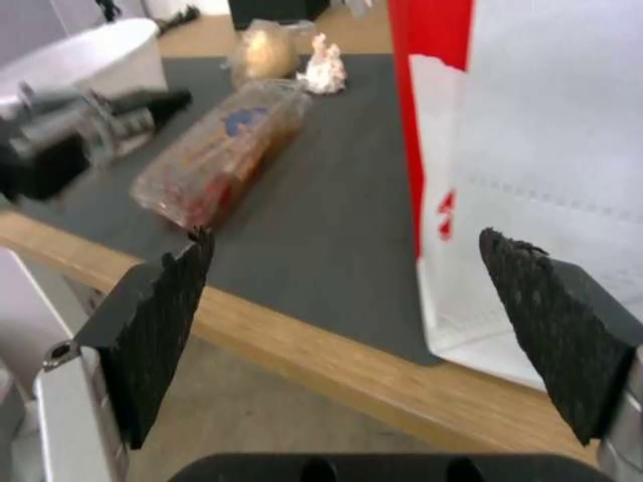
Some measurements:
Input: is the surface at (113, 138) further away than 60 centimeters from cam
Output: no
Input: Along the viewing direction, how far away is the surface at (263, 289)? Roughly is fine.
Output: 27 centimeters
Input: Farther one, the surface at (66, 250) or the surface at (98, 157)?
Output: the surface at (66, 250)
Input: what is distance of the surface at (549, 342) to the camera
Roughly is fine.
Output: 9 centimeters
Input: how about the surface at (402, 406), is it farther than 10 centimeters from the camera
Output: yes
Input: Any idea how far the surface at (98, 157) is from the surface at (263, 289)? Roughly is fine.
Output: 14 centimeters
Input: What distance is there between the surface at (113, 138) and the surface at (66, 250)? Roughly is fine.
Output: 18 centimeters
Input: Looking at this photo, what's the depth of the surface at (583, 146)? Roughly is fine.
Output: 12 centimeters
